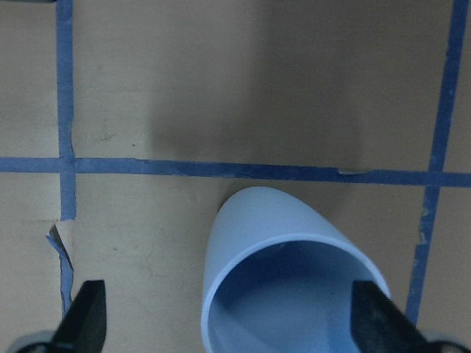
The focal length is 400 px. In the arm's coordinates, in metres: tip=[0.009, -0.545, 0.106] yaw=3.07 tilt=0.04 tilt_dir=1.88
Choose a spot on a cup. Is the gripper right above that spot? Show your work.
Cup: pixel (249, 302)
Spot straight below the gripper: (224, 284)
Offset right in the image ≈ 0.019 m
Offset up in the image ≈ -0.047 m
Image right, in the arm's axes = (cos(yaw), sin(yaw)) = (cos(3.07), sin(3.07)) = (-0.997, 0.072)
Image up, in the arm's axes = (-sin(yaw), cos(yaw)) = (-0.072, -0.997)
Move = offset right × image right + offset up × image up = 0.019 × (-0.997, 0.072) + (-0.047) × (-0.072, -0.997) = (-0.016, 0.048) m
Target = tip + move = (0.009, -0.545) + (-0.016, 0.048) = (-0.007, -0.497) m
Length of the move = √((-0.016)² + 0.048²) = 0.051 m
Lined up (within 0.02 m)? 0.051 ≥ 0.02, so no
